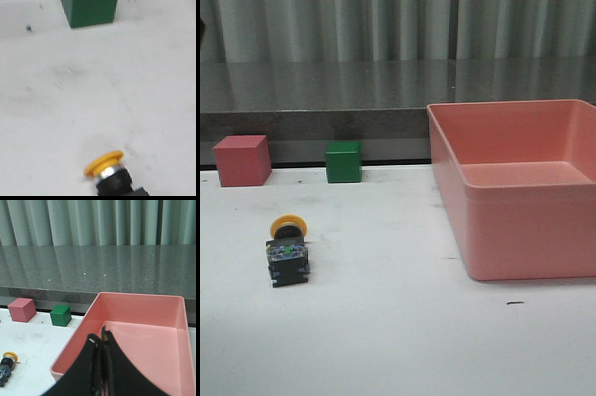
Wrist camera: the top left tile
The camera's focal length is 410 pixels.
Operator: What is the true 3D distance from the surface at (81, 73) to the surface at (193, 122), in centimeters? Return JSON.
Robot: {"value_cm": 12.3}
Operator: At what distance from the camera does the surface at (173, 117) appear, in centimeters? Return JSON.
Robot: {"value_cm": 39.7}
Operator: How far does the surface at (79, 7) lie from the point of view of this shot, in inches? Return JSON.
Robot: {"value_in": 16.6}
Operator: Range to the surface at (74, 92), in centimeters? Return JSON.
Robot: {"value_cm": 40.1}
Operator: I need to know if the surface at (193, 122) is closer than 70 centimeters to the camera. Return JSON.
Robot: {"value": true}
